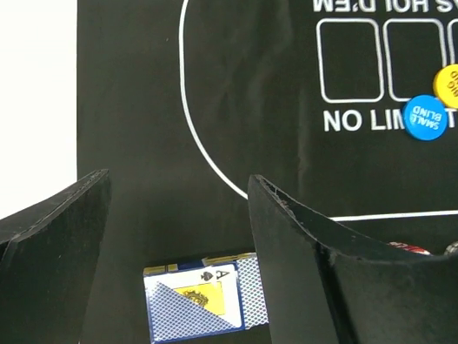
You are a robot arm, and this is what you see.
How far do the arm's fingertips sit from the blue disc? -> 13.9 in
